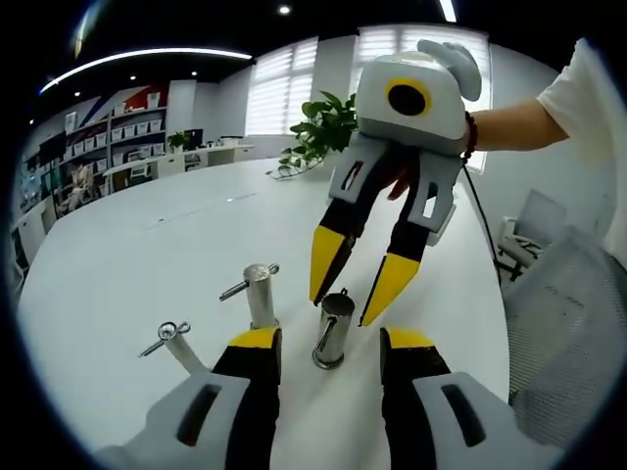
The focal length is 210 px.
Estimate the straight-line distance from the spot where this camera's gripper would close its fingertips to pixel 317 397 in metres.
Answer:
0.053

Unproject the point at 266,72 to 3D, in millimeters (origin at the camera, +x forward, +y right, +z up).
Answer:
(2886, -1167, 3167)

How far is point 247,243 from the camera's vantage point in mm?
290

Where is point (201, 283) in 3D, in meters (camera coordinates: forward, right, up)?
(0.201, -0.144, -0.050)

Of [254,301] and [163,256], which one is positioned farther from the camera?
[163,256]

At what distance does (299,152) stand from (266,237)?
1.645 ft

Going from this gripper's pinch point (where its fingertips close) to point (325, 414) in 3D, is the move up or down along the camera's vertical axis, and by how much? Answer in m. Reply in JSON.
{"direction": "down", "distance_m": 0.060}

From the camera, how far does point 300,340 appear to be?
0.525 feet

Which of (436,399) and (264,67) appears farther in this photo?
(264,67)

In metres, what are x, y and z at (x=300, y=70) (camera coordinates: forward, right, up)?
(2.519, -0.453, 2.744)

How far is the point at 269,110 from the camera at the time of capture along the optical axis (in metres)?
3.140

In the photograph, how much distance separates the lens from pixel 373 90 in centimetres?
9.7

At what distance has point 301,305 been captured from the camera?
19.7cm

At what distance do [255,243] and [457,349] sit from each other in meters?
0.290

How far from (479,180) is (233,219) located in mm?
2422

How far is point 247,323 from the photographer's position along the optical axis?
0.547 feet

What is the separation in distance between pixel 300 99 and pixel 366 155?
11.153 feet

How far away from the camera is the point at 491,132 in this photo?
14.5cm

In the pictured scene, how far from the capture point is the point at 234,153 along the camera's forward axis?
2.742m

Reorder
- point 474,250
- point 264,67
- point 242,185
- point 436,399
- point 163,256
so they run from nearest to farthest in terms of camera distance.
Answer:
point 436,399 → point 163,256 → point 474,250 → point 242,185 → point 264,67

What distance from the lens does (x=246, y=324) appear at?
0.165 m

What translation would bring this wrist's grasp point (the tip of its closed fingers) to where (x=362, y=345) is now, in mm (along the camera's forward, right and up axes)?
(45, 26, -33)

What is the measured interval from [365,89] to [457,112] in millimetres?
56

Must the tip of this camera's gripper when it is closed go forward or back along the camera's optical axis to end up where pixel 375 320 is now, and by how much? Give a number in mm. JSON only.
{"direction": "forward", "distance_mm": 72}

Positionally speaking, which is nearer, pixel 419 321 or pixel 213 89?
pixel 419 321

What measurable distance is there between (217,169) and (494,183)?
252.1 cm

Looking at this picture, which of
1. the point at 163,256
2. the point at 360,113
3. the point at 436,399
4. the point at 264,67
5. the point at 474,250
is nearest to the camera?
the point at 436,399
